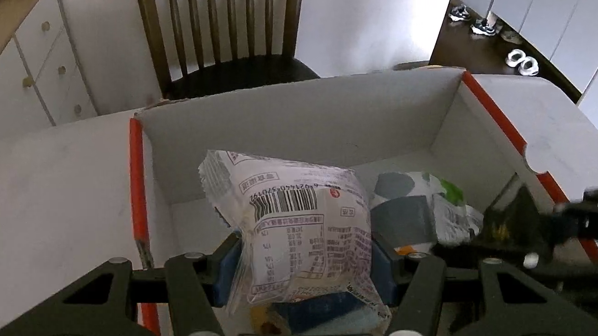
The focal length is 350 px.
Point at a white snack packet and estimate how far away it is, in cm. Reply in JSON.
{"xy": [299, 231], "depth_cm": 12.3}
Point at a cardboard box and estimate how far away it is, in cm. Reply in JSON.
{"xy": [308, 107], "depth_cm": 25.9}
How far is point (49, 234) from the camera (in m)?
0.251
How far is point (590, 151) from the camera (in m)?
0.405
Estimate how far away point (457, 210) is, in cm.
25.3
